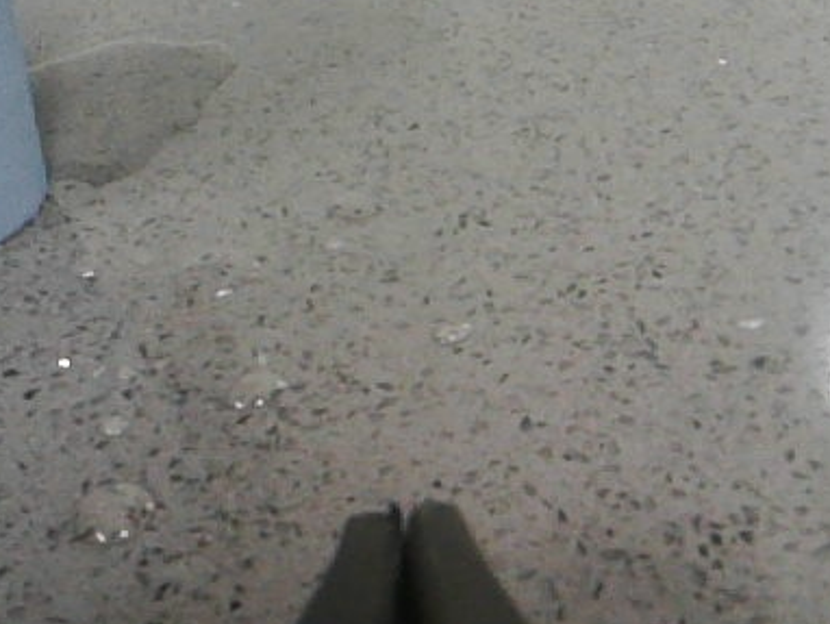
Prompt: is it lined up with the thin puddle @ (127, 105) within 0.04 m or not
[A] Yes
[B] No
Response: B

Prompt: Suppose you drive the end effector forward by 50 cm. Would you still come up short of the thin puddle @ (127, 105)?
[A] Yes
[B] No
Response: B

